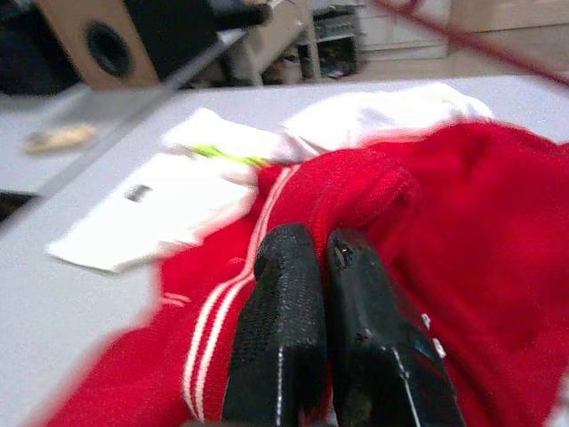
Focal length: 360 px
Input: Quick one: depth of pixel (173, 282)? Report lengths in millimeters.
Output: I'd say 310 mm.
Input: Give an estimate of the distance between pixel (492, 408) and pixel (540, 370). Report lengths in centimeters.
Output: I get 3.5 cm.
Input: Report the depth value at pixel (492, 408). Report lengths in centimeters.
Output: Approximately 13.6 cm.
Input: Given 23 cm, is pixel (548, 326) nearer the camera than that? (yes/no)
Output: Yes.
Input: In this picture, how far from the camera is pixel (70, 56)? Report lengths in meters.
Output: 0.778 m.
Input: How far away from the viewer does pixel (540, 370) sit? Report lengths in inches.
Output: Somewhere near 6.0 in.
